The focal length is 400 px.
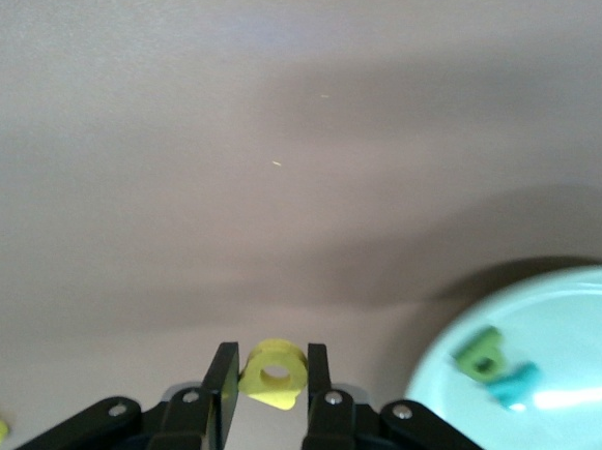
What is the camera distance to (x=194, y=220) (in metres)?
0.216

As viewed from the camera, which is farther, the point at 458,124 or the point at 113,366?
the point at 113,366

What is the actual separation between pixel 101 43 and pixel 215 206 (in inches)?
3.63

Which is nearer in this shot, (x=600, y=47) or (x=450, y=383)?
(x=600, y=47)

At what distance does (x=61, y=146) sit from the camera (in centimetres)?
20.2

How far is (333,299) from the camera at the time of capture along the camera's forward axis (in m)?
0.233

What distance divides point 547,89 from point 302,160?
11.9 centimetres

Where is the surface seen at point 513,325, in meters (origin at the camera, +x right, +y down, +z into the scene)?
(0.122, 0.058, 0.229)

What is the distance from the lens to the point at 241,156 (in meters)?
0.201

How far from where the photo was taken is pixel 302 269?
22.6 cm

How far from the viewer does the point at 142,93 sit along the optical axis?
191 mm

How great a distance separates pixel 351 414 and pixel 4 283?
22.9 cm

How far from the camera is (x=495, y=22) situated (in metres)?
0.174

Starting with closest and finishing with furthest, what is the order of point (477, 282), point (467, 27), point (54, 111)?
point (467, 27)
point (54, 111)
point (477, 282)

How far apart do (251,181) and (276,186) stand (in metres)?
0.013

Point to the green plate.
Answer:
(579,312)

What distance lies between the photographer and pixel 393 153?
0.198 metres

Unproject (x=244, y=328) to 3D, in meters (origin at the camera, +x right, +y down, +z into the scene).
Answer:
(-0.035, 0.063, 0.243)
